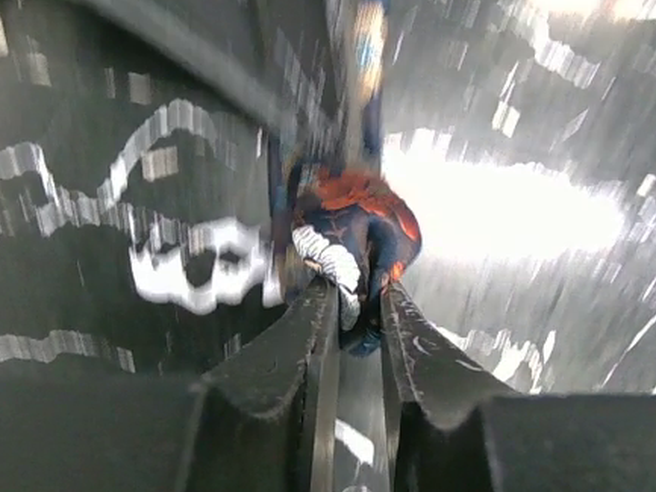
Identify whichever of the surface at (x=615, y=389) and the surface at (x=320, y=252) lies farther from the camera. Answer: The surface at (x=615, y=389).
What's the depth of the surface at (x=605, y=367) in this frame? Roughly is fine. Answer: 20 cm.
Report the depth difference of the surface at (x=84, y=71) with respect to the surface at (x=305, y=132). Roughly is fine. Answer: 3 cm.
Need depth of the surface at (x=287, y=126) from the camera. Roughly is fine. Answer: 16 cm.
